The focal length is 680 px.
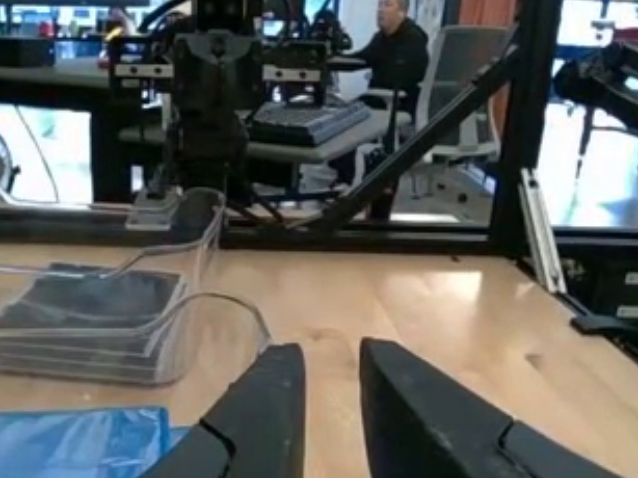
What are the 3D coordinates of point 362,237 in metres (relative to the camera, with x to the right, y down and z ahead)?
(0.047, -0.001, 0.762)

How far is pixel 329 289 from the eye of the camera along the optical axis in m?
0.65

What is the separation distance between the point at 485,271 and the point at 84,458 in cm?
52.3

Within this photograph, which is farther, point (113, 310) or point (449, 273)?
point (449, 273)

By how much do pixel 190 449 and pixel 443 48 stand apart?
2521mm

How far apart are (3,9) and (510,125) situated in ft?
2.95

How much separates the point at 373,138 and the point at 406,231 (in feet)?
1.05

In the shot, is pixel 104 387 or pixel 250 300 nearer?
pixel 104 387

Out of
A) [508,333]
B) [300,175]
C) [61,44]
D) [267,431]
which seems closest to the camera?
[267,431]

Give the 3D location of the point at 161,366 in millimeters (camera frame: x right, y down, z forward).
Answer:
(-110, 89, 460)

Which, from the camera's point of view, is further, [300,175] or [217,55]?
[300,175]

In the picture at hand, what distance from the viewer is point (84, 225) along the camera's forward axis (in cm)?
71.4

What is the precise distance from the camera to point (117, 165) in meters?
1.09

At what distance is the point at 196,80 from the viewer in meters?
0.53

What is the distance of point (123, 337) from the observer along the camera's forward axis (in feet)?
1.50

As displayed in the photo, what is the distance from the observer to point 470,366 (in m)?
0.53

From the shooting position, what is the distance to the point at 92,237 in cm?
71.1

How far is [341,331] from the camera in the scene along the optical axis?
567 millimetres

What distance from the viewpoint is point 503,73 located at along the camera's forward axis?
0.73m

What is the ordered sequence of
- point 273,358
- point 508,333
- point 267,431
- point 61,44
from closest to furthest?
point 267,431
point 273,358
point 508,333
point 61,44

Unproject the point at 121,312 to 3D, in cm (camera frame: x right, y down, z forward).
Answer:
(-14.8, 5.5, 49.1)

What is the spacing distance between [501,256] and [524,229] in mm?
41

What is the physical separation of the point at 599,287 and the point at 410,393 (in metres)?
0.77
